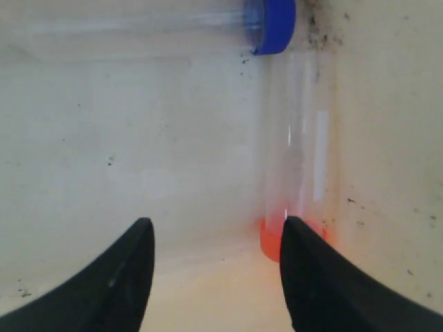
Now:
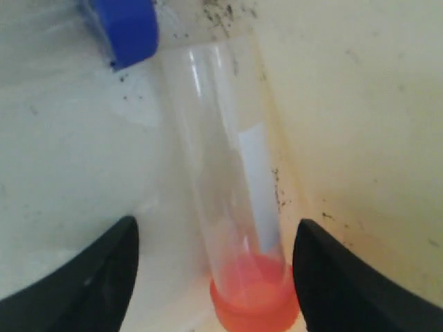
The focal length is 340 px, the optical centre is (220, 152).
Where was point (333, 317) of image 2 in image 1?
on the gripper
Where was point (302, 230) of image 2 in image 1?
on the gripper
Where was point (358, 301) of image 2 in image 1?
on the gripper
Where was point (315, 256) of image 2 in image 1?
on the gripper
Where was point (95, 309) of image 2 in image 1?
on the gripper
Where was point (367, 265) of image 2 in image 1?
on the gripper
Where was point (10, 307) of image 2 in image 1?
on the gripper
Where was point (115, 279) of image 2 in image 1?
on the gripper
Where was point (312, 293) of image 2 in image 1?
on the gripper
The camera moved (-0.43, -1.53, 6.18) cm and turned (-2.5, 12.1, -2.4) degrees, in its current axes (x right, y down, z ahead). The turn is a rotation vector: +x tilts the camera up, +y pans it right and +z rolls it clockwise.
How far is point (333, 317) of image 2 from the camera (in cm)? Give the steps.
Same point in image 1: it moves with the camera, so can't triangulate
Estimated depth ≈ 8.8 cm
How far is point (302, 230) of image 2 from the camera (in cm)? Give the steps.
Same point in image 1: it moves with the camera, so can't triangulate
Estimated depth ≈ 11.1 cm
